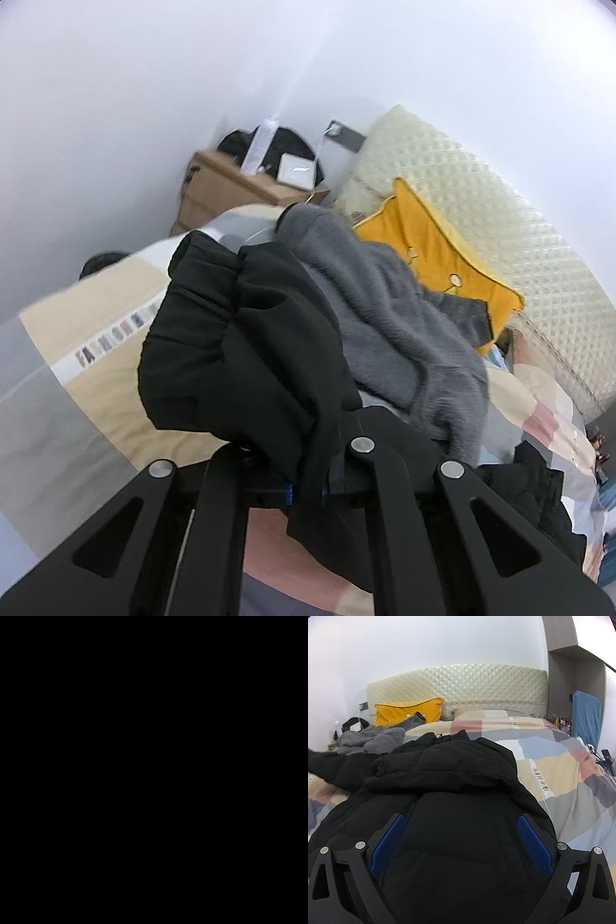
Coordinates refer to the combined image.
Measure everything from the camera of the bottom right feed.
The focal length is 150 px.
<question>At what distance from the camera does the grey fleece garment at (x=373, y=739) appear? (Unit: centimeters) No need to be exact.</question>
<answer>61 cm</answer>
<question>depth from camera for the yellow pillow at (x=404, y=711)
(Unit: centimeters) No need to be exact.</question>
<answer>106 cm</answer>
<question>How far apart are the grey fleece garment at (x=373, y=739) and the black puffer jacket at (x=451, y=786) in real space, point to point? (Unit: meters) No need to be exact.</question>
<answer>0.54 m</answer>
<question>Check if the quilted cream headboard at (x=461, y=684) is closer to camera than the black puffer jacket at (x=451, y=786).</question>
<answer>nope</answer>
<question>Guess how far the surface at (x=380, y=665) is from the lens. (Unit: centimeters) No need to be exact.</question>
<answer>100 cm</answer>
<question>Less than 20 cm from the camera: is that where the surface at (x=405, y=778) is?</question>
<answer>nope</answer>
